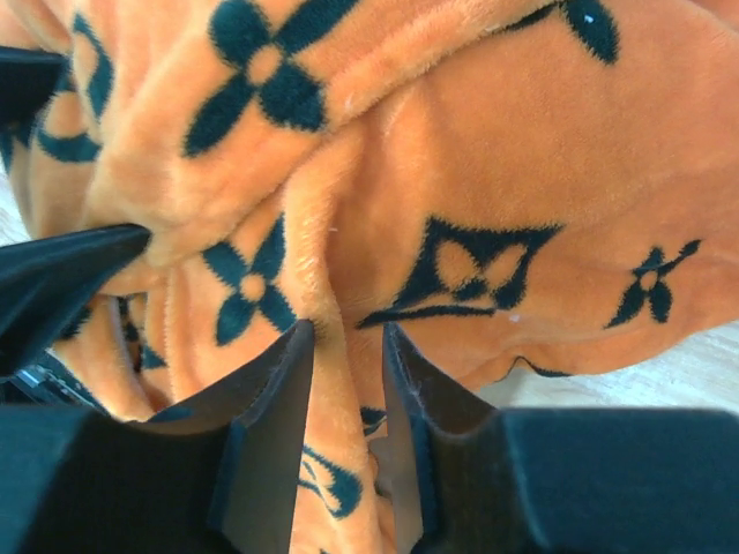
(1) sideways move needed to align with the fabric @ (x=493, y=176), in m?
Solution: 0.046 metres right
(2) Along the gripper's forward direction, how far do the fingertips have left to the fabric, in m?
Solution: approx. 0.030 metres
